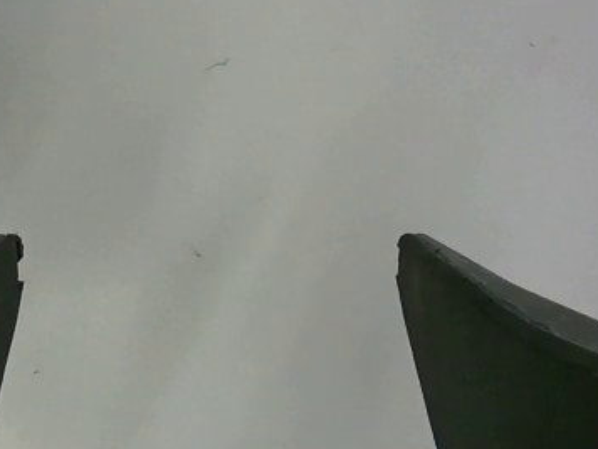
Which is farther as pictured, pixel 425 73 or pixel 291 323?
pixel 425 73

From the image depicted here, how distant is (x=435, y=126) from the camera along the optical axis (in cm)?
44.1

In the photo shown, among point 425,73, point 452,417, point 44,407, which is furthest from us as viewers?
point 425,73

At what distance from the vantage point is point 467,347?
11.6 centimetres

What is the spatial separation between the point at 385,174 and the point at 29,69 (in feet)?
0.74

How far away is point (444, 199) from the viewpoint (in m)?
0.44

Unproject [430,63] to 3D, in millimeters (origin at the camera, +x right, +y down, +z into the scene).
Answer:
(86, -107, 438)

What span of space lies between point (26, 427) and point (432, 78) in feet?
1.06

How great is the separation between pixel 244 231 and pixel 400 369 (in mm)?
137

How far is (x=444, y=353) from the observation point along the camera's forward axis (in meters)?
0.13

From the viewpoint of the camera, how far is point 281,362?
0.40 m

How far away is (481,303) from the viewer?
0.359 ft

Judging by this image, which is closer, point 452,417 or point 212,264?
point 452,417

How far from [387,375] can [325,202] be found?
116mm

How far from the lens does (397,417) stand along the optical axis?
433 mm

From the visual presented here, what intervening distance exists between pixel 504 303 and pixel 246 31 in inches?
12.31

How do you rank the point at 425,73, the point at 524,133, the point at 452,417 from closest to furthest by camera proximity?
the point at 452,417 < the point at 425,73 < the point at 524,133

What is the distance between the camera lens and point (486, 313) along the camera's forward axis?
107 mm

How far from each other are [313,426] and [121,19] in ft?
0.87

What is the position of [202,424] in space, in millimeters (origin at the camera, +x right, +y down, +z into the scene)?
(-56, 114, 380)

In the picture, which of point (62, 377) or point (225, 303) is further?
point (225, 303)

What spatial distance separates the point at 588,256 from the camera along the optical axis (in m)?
0.50

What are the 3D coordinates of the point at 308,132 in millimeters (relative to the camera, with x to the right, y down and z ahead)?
(5, -57, 403)
